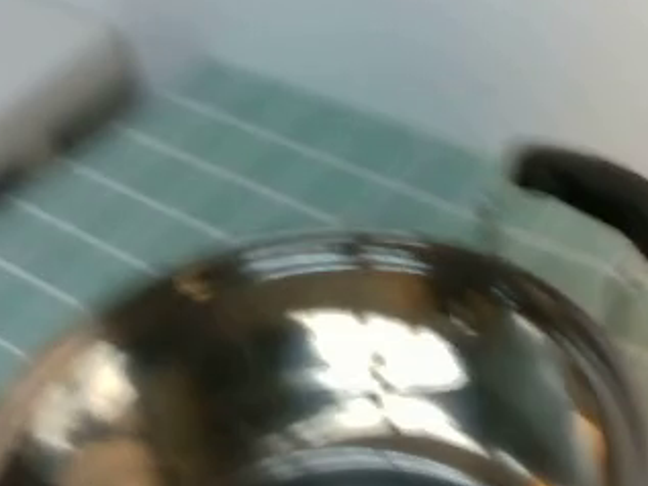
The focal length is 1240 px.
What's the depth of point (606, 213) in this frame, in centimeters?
About 44.9cm from the camera.
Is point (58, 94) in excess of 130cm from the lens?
no
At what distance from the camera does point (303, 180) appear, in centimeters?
69.7cm from the camera.
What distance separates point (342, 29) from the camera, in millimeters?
Around 722mm.
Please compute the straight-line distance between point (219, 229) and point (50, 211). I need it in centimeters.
Close to 10.2cm.
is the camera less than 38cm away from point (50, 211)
no
